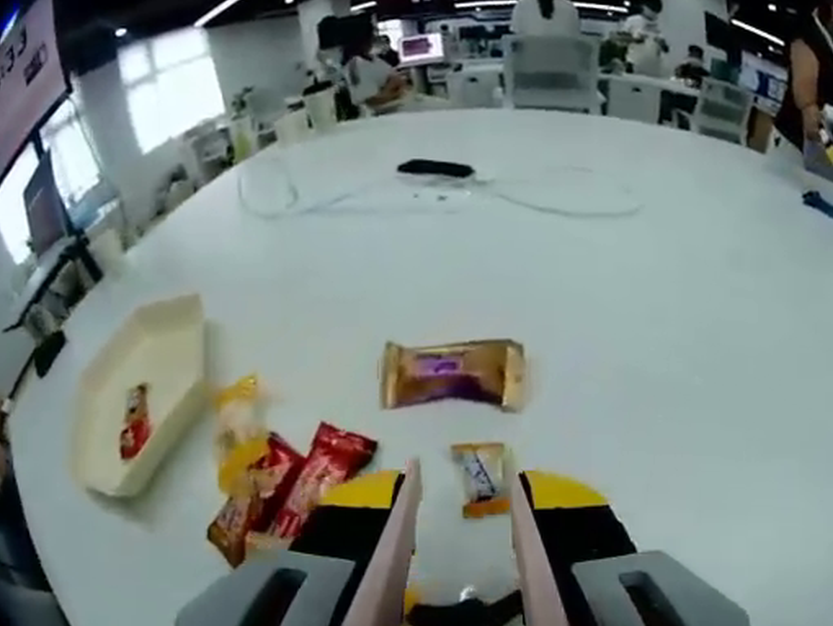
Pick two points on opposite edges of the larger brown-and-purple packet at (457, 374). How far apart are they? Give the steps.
True size ≈ 8.5 cm
Edges: (381, 374), (525, 374)
Size in the image = 525 - 381 = 144 px
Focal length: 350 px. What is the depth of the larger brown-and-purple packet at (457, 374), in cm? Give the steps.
Distance = focal length * true size / size in the image = 350 * 8.5 / 144 = 20.7 cm
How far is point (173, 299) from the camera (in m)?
0.245
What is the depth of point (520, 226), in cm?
33.0
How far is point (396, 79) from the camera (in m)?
1.588
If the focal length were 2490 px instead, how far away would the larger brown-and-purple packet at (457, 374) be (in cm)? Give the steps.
Distance = focal length * true size / size in the image = 2490 * 8.5 / 144 = 147.0 cm
